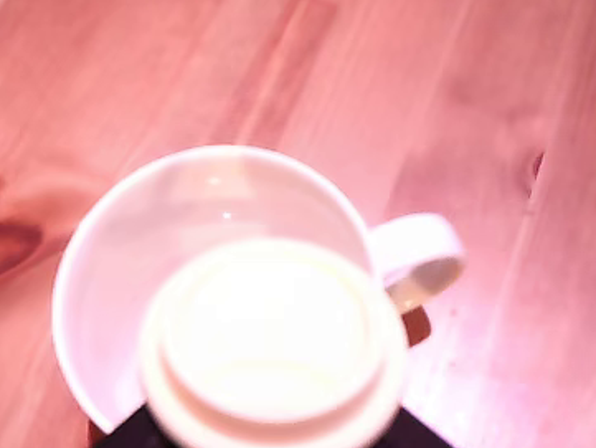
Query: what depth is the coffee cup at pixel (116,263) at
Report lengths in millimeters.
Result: Close to 198 millimeters.
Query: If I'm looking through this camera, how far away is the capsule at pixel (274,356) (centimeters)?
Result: 9.4 centimeters.
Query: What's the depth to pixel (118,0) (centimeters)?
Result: About 31.6 centimeters from the camera.
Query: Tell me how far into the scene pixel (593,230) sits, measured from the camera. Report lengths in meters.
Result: Somewhere near 0.271 meters.
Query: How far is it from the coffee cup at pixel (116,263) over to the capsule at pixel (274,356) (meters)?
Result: About 0.114 meters.
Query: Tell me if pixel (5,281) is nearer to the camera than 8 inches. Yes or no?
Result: No.
